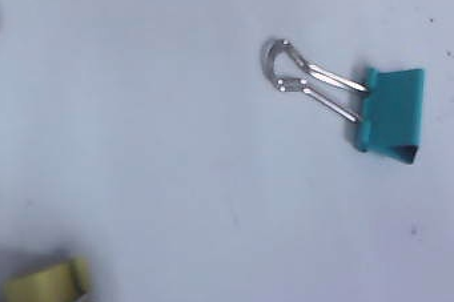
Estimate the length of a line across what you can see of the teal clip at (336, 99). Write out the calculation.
True size ≈ 4.2 cm
Endpoints: (274, 86), (420, 117)
Size in pixels = √((420 - 274)² + (117 - 86)²) = 149 px
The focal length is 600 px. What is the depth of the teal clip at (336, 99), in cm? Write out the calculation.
Depth = focal length × true size / size in pixels = 600 × 4.2 / 149 = 16.9 cm
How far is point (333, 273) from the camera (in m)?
0.150
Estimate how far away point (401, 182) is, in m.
0.171
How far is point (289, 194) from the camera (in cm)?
15.1
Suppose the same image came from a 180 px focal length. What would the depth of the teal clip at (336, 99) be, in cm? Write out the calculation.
Depth = focal length × true size / size in pixels = 180 × 4.2 / 149 = 5.1 cm
